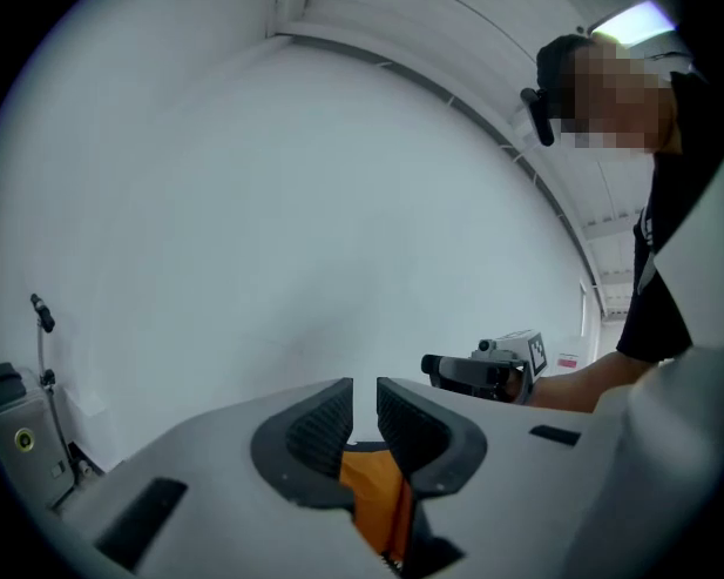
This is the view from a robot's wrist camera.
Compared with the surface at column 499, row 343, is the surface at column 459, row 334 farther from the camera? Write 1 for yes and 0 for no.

1

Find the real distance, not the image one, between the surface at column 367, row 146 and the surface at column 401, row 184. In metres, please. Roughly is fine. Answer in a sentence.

The straight-line distance between the surface at column 367, row 146 and the surface at column 401, row 184 is 0.24 meters.

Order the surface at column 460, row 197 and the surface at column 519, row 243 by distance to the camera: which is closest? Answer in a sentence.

Between the surface at column 519, row 243 and the surface at column 460, row 197, the nearer to the camera turns out to be the surface at column 460, row 197.

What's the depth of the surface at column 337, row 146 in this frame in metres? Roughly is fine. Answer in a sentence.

The depth of the surface at column 337, row 146 is 0.62 meters.

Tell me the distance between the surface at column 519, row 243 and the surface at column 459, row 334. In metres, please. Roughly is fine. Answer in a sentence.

Taking depth into account, the surface at column 519, row 243 and the surface at column 459, row 334 are 0.83 meters apart.

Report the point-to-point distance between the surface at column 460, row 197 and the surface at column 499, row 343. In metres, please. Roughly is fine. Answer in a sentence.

The direct distance between the surface at column 460, row 197 and the surface at column 499, row 343 works out to 0.84 meters.

